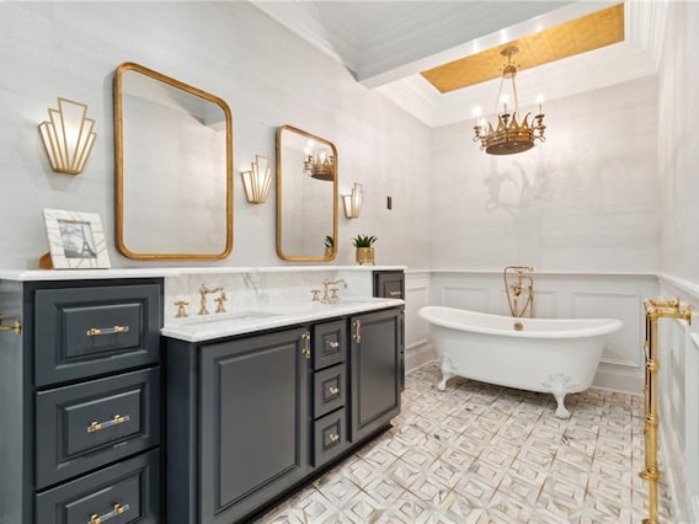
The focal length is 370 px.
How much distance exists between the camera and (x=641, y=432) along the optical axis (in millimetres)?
2637

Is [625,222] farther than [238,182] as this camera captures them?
Yes

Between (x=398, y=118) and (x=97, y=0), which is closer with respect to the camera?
(x=97, y=0)

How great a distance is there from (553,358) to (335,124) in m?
2.56

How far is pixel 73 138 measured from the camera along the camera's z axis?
5.22 ft

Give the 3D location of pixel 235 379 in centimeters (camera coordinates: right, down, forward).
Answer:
(-49, 51, 161)

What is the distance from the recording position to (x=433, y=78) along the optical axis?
3946mm

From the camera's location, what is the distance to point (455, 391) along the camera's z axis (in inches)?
135

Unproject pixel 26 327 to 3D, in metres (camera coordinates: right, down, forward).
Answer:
(-1.07, 0.22, 1.24)

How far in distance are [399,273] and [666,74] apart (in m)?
2.30

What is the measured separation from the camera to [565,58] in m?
3.58

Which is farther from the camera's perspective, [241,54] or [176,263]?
[241,54]

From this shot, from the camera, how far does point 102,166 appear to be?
67.2 inches

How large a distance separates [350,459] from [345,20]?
321 cm

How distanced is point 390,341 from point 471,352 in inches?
41.1

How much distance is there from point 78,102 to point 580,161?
4.01 m

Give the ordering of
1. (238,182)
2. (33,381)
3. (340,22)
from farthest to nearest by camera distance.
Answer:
(340,22), (238,182), (33,381)

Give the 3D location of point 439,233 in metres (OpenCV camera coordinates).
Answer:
(1.09, -0.35, 4.49)

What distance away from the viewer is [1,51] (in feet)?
4.74

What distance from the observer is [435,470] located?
7.07 ft

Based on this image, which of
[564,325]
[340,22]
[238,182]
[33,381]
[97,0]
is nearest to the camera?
[33,381]

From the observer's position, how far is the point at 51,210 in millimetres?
1490

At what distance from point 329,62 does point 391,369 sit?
247 cm
